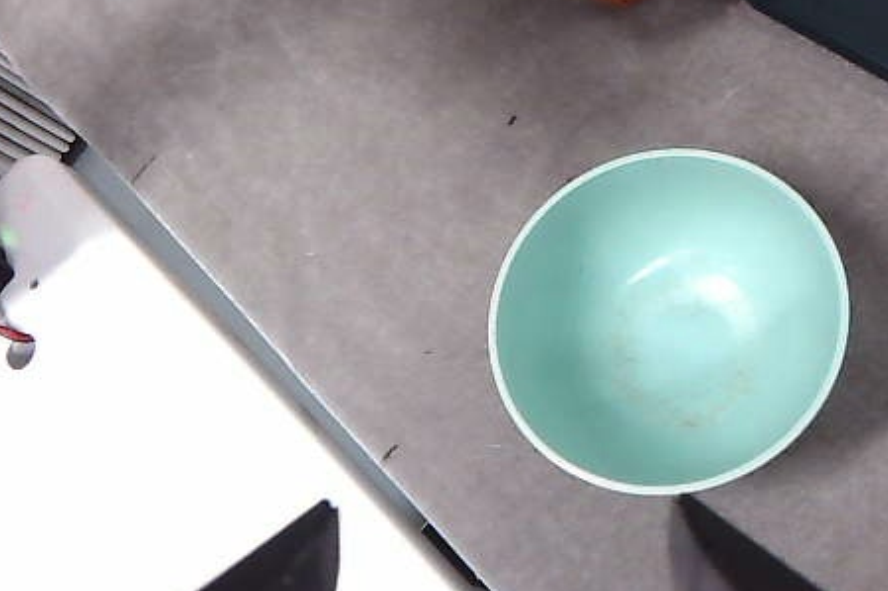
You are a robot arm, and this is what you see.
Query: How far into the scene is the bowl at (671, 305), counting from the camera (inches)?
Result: 13.6 in.
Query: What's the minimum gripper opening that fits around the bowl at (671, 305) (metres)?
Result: 0.115 m.
